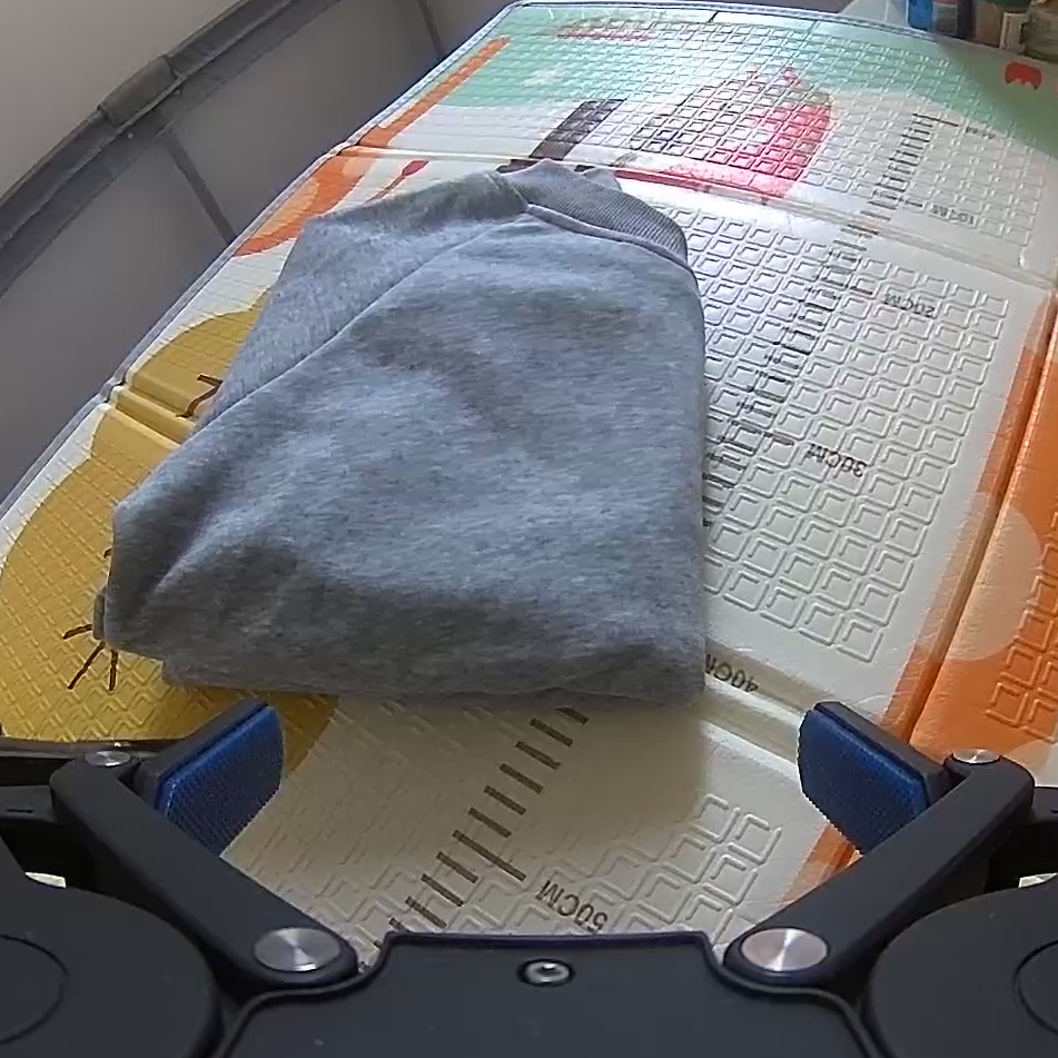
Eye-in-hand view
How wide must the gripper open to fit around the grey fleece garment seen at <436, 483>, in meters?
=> 0.236 m
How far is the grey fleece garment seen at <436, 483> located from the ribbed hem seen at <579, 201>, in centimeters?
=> 19.7 cm
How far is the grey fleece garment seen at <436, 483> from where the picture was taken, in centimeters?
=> 35.3 cm
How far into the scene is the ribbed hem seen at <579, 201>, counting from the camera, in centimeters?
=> 44.3 cm
